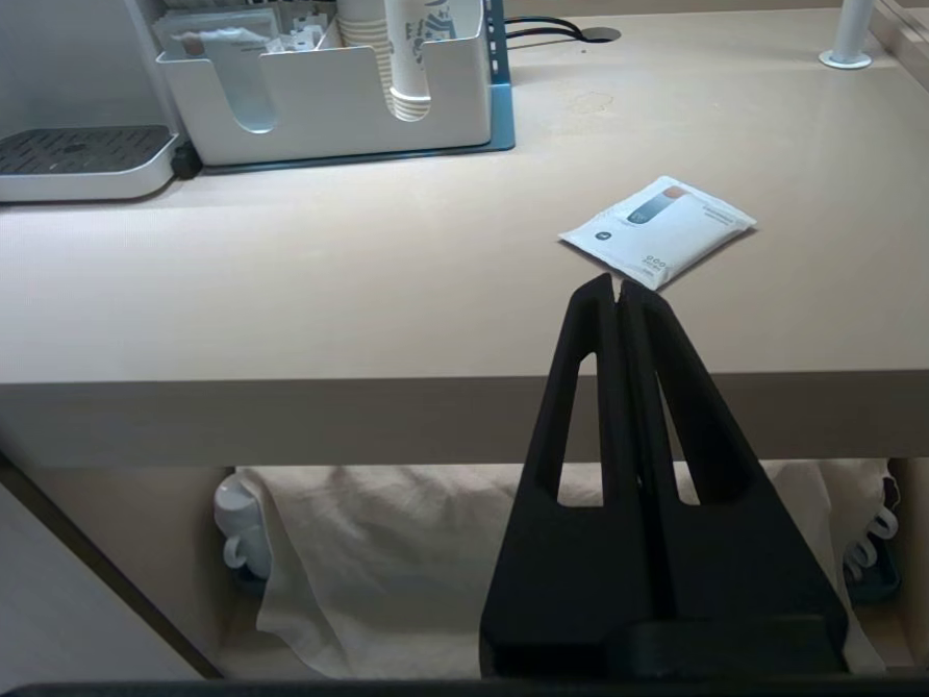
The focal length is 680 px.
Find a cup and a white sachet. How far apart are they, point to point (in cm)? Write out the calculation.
Cup: at (420, 23), depth ≈ 59.5 cm
White sachet: at (670, 224), depth ≈ 54.6 cm
Gap in the image plane ≈ 28.0 cm
Depth gap = 59.5 − 54.6 = 4.9 cm
Total distance = √(gap in the image plane² + depth gap²) = √(28.0² + 4.9²) = 28.4 cm
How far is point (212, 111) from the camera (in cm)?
62.3
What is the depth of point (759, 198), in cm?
58.1
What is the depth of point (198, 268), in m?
0.543
